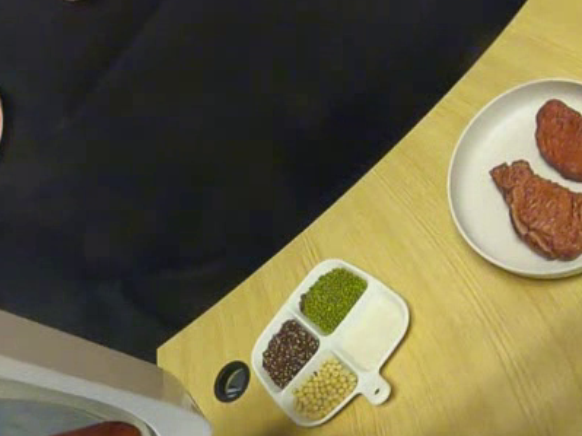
Guess how far the spot at [426, 343] is from the lens. Round it. Say it as you would aloud. -> Forty-one centimetres.
Guess how far the divided dish located at [331, 344] is from the lens. Round it. Say it as you would aloud. -> Forty-seven centimetres.
Guess how far the spot at [326, 206] is from the lens. Round it. Say it as you would aloud. -> Seventy-four centimetres.
